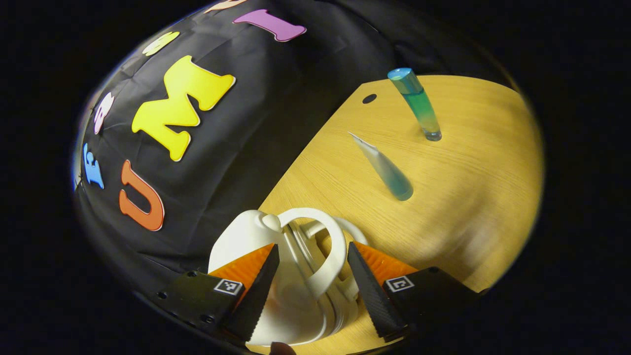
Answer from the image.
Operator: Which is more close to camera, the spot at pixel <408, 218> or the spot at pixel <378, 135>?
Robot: The spot at pixel <408, 218>
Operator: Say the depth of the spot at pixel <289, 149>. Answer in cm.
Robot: 49.6 centimetres
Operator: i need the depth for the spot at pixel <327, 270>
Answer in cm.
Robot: 12.0 centimetres
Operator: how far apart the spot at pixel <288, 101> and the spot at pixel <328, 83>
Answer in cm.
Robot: 16.7 centimetres
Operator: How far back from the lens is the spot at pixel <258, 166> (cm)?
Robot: 47.5 centimetres
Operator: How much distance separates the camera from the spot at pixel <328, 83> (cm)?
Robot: 44.7 centimetres
